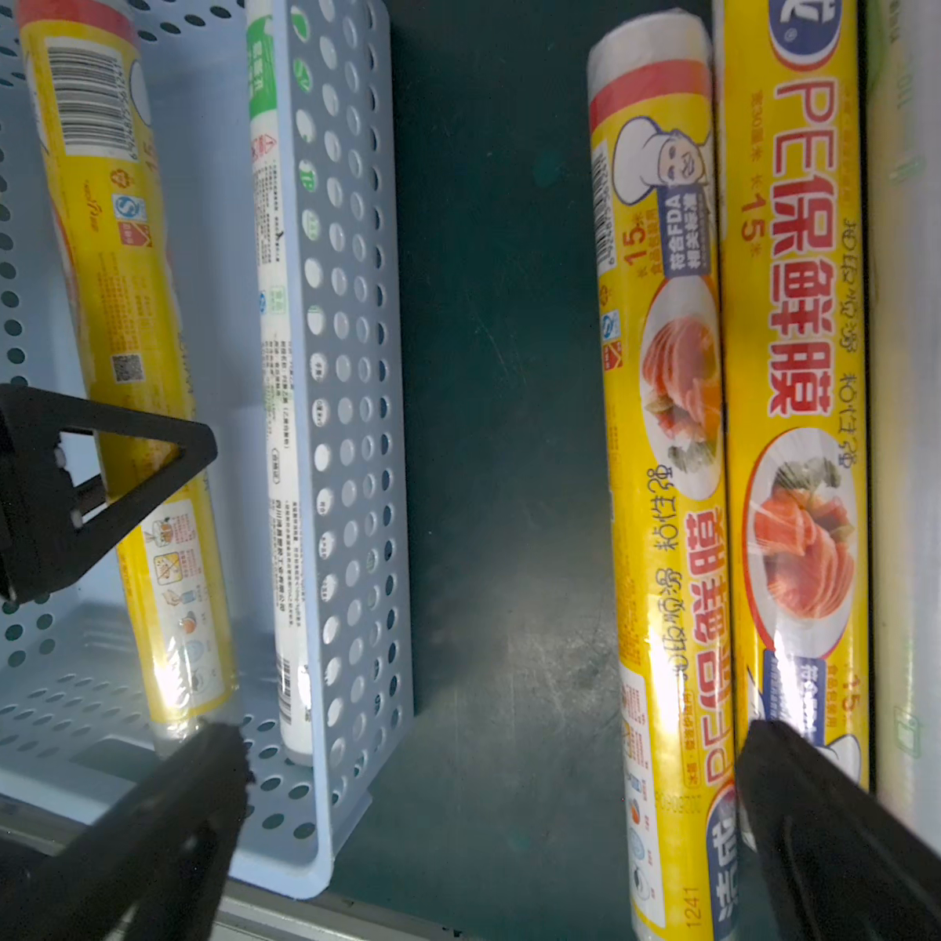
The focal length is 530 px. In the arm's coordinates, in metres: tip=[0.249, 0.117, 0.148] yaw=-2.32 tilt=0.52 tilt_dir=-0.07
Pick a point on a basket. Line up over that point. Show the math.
Basket: pixel (25, 710)
Going straight down, the gripper lands at: (600, 569)
Offset right in the image ≈ -0.294 m
Offset up in the image ≈ -0.088 m
Image right, in the arm's axes = (cos(yaw), sin(yaw)) = (cos(-2.32), sin(-2.32)) = (-0.681, -0.732)
Image up, in the arm's axes = (-sin(yaw), cos(yaw)) = (0.732, -0.681)
Move = offset right * image right + offset up * image up = -0.294 * (-0.681, -0.732) + (-0.088) * (0.732, -0.681) = (0.136, 0.275) m
Target = tip + move = (0.249, 0.117) + (0.136, 0.275) = (0.385, 0.392) m
Length of the move = sqrt(0.136^2 + 0.275^2) = 0.307 m
Lined up before moving (within 0.02 m)? 0.307 >= 0.02, so no
